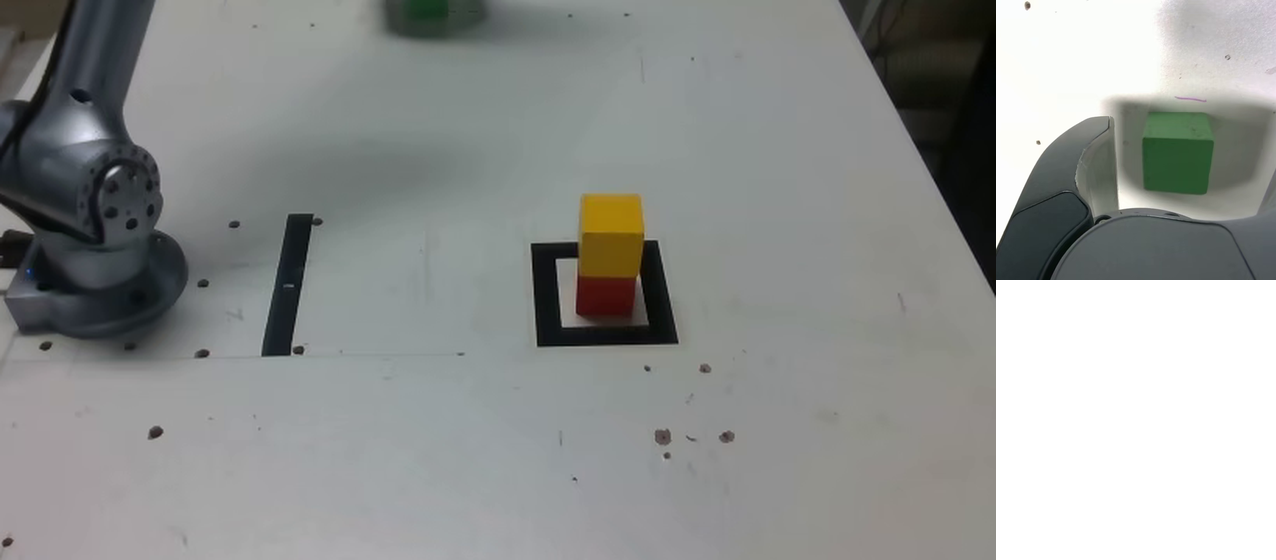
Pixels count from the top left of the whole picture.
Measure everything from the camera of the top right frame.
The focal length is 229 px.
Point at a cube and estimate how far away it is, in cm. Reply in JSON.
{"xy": [1178, 152], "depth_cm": 13.7}
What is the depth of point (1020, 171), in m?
0.23
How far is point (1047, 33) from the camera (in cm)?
15.8
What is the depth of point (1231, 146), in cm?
16.6
